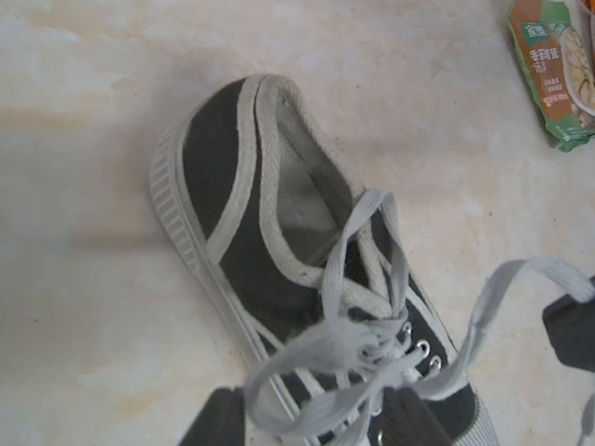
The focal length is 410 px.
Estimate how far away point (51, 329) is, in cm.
17.0
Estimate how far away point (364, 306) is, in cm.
15.4
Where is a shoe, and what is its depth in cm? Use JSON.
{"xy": [273, 208], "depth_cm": 15.4}
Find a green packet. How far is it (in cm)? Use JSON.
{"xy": [547, 42], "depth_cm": 39.7}
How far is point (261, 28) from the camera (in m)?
0.26
